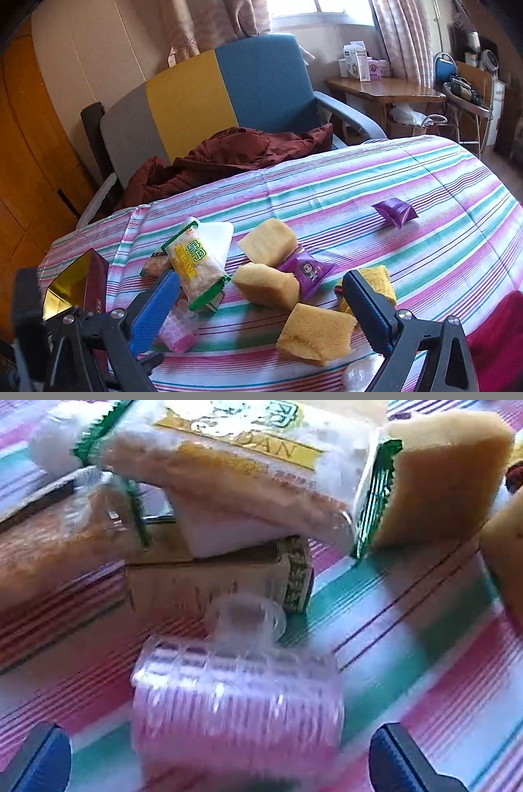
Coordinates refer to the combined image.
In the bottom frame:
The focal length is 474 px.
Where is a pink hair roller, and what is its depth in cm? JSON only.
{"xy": [235, 711], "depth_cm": 13.8}
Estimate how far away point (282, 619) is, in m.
0.17
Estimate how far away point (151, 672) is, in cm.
14.4
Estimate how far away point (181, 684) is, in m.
0.14
